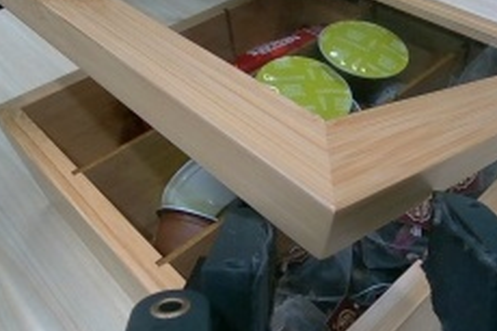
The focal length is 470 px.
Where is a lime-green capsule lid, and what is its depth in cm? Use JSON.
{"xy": [305, 81], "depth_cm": 25.5}
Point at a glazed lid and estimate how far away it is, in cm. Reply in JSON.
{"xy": [361, 48], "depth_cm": 27.1}
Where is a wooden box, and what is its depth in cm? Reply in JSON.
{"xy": [156, 107], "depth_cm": 10.0}
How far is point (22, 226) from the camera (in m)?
0.28
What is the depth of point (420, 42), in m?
0.29
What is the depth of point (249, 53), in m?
0.30
